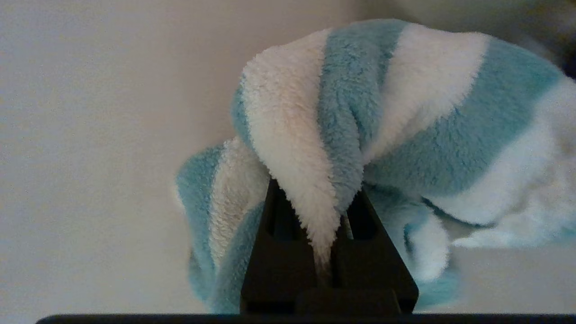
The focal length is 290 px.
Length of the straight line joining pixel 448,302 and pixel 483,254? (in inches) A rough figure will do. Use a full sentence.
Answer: As the crow flies, pixel 448,302 to pixel 483,254 is 2 inches.
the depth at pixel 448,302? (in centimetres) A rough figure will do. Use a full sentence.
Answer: In this image, the depth of pixel 448,302 is roughly 20 centimetres.
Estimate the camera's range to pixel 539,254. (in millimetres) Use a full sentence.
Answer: Pixel 539,254 lies at roughly 218 millimetres from the camera.
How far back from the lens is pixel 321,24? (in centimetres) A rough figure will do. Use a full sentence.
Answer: The range from the camera to pixel 321,24 is 24 centimetres.
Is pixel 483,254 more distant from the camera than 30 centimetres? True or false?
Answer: False
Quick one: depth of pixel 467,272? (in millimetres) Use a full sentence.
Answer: The distance between the lens and pixel 467,272 is 208 millimetres.
